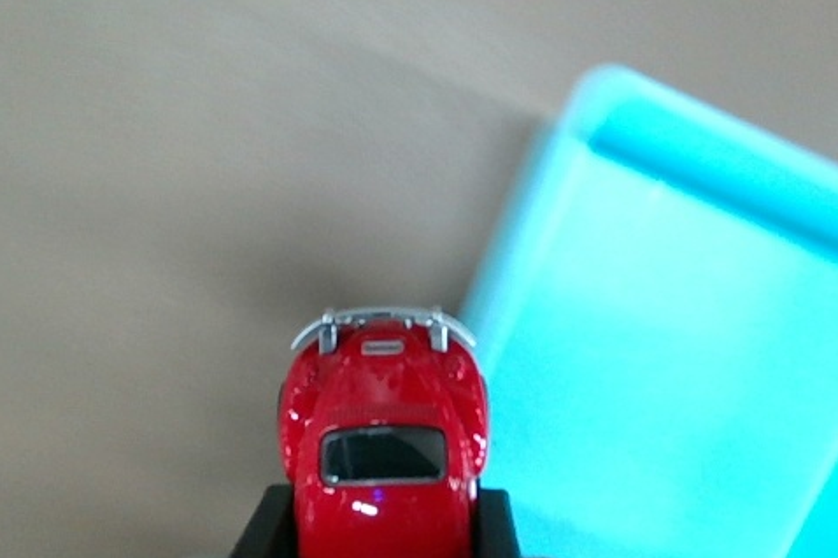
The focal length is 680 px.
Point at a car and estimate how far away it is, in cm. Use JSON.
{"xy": [379, 534], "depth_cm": 12.7}
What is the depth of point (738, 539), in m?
0.371
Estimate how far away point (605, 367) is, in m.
0.347
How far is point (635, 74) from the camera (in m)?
0.322
